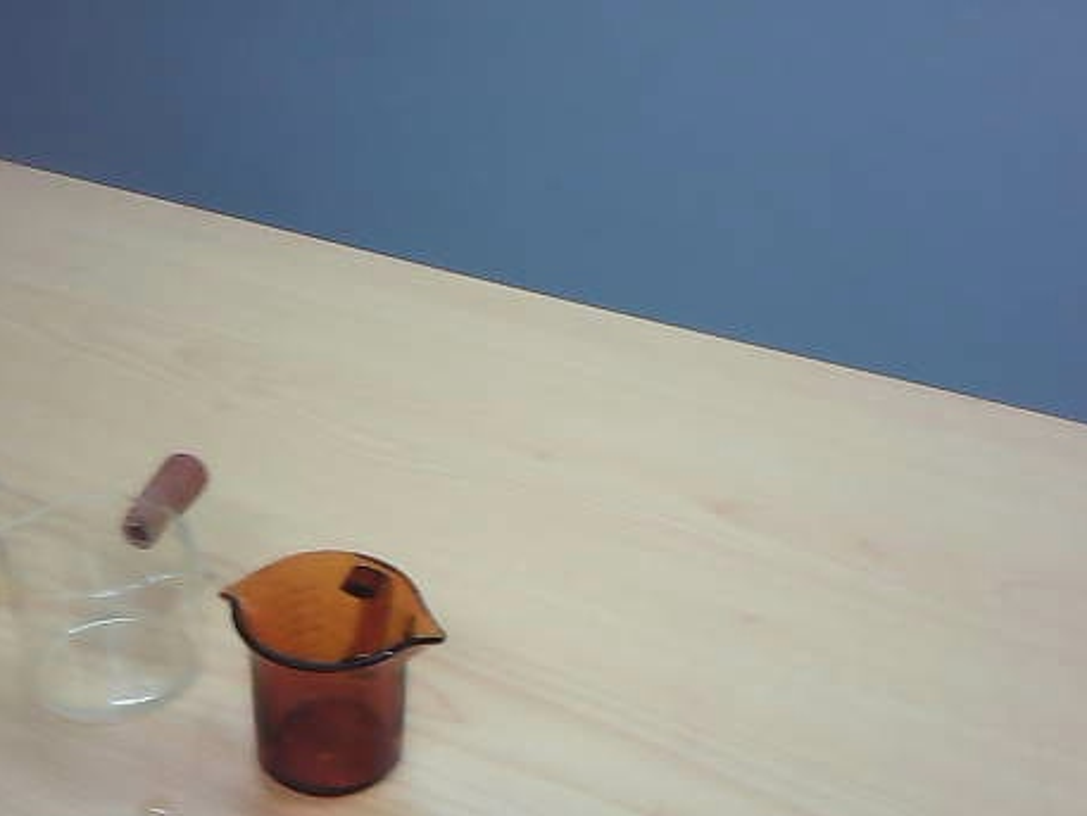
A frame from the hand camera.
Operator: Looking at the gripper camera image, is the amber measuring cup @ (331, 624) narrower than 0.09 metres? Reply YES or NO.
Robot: YES.
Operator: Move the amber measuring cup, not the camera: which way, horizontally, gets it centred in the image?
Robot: Right.
